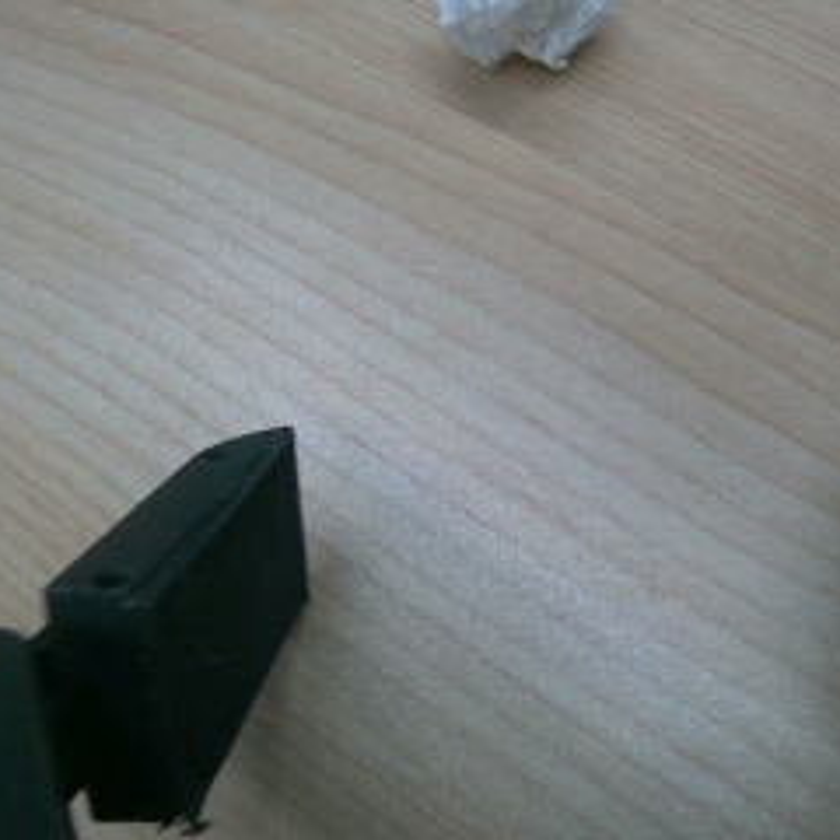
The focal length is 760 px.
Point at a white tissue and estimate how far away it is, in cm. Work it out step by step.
Pixel: (533, 36)
Edge pixels: (449, 35), (589, 35)
Span in pixels = 589 - 449 = 140 px
Real span ~ 2.5 cm
Distance from the camera = focal length * real span / span in pixels = 760 * 2.5 / 140 = 13.6 cm
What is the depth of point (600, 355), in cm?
11.9
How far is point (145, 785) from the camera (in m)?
0.063
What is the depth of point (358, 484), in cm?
11.1
